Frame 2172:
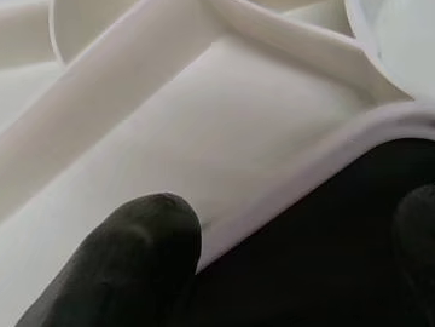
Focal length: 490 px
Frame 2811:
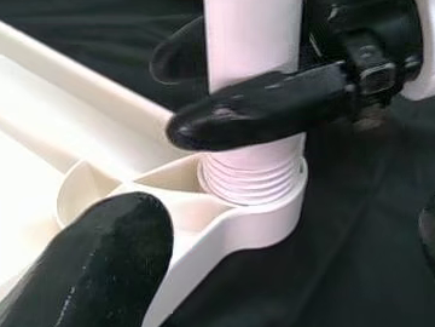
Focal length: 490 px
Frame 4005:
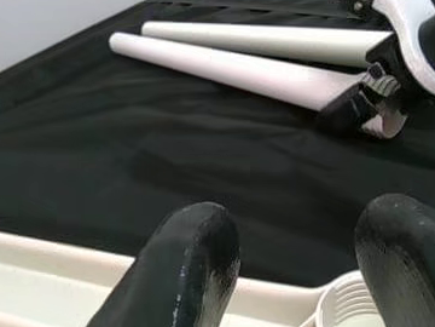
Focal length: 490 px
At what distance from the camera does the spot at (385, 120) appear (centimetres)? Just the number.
39.5
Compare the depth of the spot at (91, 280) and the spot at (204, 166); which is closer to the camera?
spot at (91, 280)
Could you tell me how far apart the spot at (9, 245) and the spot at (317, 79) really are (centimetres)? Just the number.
29.3
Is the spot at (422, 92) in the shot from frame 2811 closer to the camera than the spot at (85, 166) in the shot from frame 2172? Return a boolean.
False
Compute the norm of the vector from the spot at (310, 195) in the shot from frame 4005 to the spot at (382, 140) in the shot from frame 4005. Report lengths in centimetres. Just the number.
8.7
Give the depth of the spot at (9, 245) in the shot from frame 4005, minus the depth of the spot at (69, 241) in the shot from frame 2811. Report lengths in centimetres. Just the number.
29.4
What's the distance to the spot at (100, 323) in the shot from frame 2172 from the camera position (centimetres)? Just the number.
6.2
